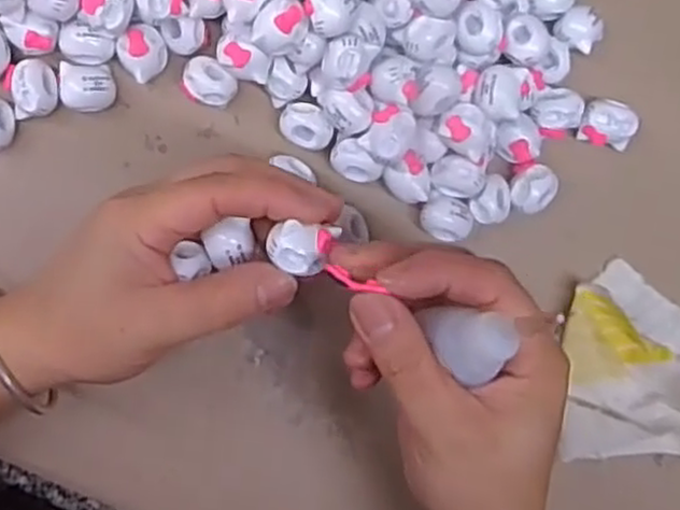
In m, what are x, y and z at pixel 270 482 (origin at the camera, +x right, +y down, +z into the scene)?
(-0.036, 0.115, 0.397)

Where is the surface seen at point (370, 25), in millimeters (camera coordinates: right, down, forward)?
(13, -104, 347)

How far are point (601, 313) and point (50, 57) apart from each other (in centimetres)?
29.7

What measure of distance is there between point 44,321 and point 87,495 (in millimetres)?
135

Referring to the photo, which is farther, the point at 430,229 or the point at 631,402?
the point at 631,402

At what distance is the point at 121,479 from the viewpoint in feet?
1.245

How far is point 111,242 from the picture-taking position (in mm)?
278

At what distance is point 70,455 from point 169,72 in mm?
195

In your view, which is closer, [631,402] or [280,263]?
[280,263]

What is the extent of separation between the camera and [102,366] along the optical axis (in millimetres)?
286

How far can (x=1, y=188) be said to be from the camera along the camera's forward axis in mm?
354

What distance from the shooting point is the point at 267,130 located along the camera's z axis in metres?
0.376

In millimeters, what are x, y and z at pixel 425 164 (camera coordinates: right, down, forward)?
(40, -45, 379)

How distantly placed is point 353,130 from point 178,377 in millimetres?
145

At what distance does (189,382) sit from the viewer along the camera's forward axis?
0.371m

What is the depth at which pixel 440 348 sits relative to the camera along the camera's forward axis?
0.279 m

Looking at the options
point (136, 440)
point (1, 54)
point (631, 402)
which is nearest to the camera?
point (1, 54)

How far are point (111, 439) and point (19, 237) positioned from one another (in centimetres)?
11.0

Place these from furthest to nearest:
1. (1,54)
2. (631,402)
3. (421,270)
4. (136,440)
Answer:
(631,402) > (136,440) > (1,54) > (421,270)

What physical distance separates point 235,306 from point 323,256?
0.038 m

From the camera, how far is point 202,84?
351 mm

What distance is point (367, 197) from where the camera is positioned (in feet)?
1.270

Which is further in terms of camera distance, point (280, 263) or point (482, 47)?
point (482, 47)
